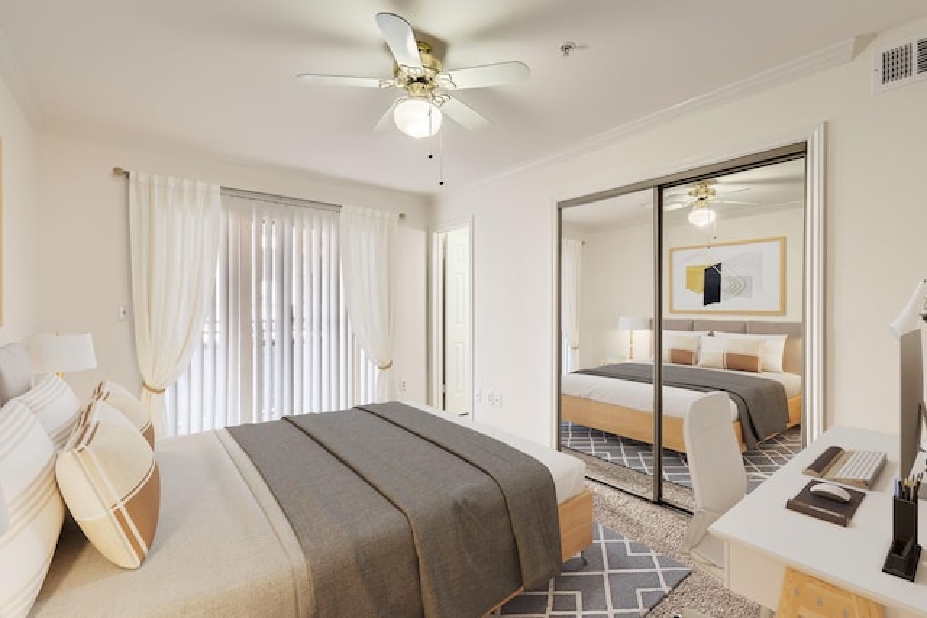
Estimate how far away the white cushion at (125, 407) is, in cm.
192.2
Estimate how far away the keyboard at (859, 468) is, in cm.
149.2
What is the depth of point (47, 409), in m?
1.68
